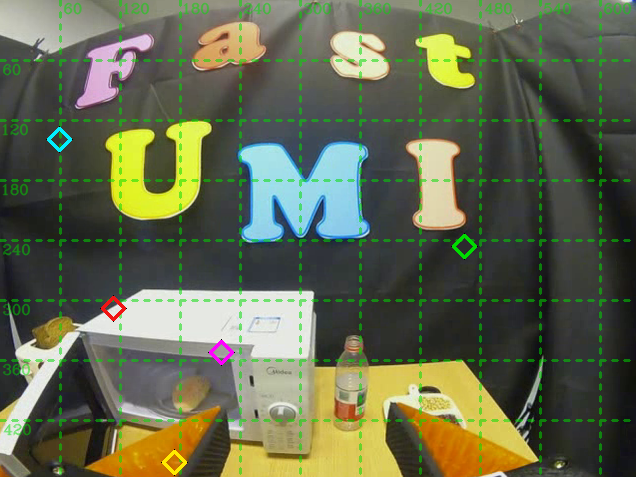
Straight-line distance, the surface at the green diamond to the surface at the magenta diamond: 75.3 cm.
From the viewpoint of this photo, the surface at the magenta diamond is 41.7 cm away.
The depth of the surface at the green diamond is 87.8 cm.
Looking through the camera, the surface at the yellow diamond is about 7.6 cm away.
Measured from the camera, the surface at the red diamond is 53.3 cm away.
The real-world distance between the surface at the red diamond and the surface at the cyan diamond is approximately 73.9 cm.
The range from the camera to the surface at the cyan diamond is 75.4 cm.
